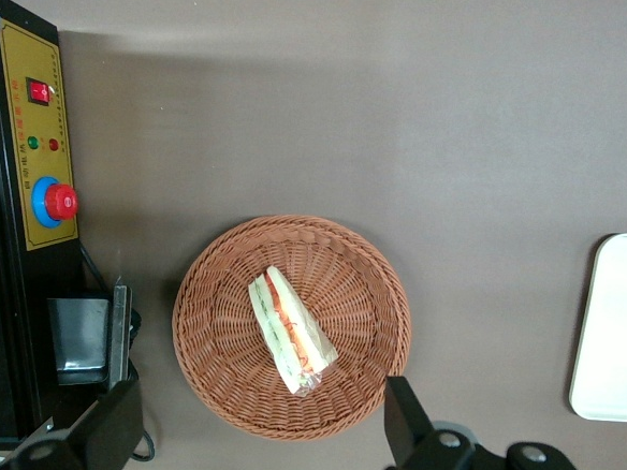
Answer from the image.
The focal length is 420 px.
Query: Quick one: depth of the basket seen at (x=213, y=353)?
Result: In this image, the depth of the basket seen at (x=213, y=353) is roughly 54.9 cm.
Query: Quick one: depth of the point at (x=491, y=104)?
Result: In this image, the depth of the point at (x=491, y=104) is roughly 52.0 cm.
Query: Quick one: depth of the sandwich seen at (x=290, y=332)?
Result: In this image, the depth of the sandwich seen at (x=290, y=332) is roughly 46.2 cm.
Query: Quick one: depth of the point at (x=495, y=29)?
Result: In this image, the depth of the point at (x=495, y=29) is roughly 50.7 cm.
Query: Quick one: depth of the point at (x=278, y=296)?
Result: In this image, the depth of the point at (x=278, y=296) is roughly 49.0 cm.
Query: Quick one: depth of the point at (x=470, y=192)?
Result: In this image, the depth of the point at (x=470, y=192) is roughly 53.6 cm.
